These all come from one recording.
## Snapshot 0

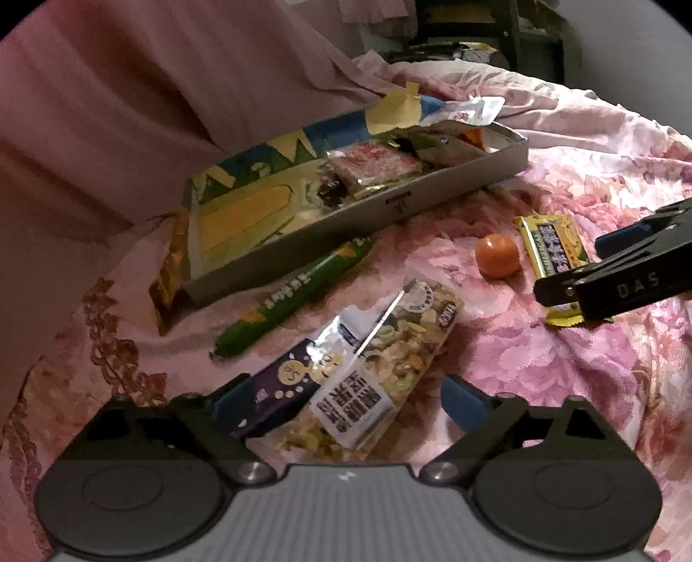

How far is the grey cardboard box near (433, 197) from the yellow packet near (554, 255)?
Roughly 113 millimeters.
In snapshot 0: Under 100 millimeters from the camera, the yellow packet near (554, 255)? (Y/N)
N
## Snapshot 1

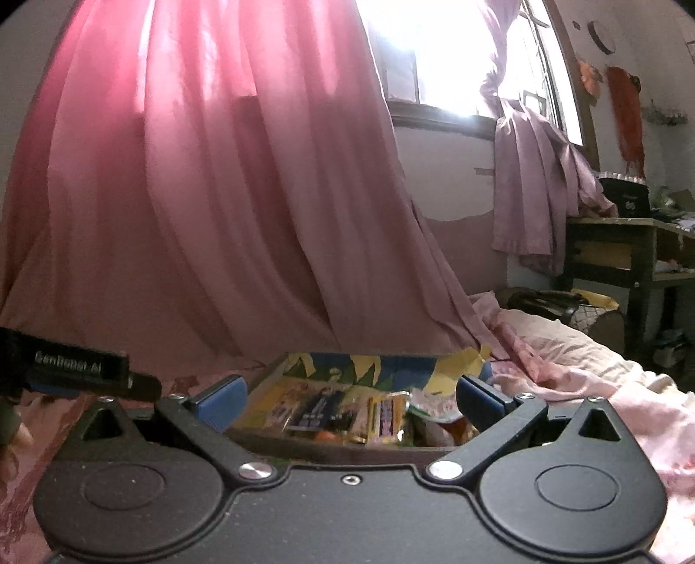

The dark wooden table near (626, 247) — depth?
Its depth is about 613 millimeters.
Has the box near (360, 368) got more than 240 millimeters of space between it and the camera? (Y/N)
Y
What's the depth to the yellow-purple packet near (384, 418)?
Depth: 365 millimeters.
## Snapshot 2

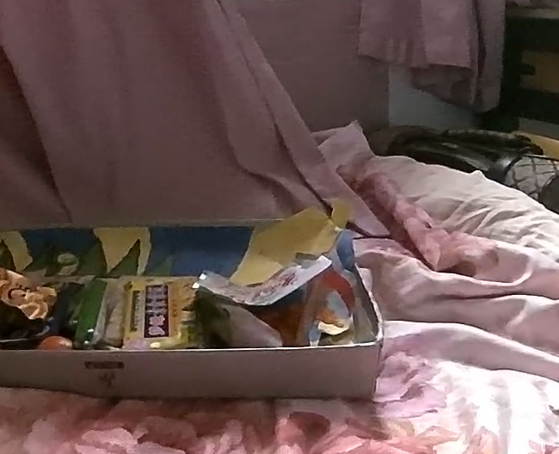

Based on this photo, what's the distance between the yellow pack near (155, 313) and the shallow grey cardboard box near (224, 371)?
73 millimeters
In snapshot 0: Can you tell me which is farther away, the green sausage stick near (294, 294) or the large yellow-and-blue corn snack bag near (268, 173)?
The large yellow-and-blue corn snack bag sits farther back.
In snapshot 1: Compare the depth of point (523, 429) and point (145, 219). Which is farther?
Point (145, 219) is the farther one.
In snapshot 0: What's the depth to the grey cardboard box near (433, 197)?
Roughly 260 millimeters from the viewpoint.
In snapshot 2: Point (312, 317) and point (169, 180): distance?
The distance is about 395 millimeters.
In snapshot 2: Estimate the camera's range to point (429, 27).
About 898 millimeters.
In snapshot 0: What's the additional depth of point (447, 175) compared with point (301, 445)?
Roughly 113 millimeters farther from the camera.
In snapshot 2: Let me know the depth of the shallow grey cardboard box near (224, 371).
The depth is 373 millimeters.
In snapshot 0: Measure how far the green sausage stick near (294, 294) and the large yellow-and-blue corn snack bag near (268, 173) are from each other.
My estimate is 242 millimeters.
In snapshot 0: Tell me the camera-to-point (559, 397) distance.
It's about 145 millimeters away.
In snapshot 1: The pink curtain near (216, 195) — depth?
That's 594 millimeters.
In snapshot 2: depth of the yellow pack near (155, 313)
418 millimeters, roughly.
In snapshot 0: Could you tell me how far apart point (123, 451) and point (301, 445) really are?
Just about 90 millimeters.
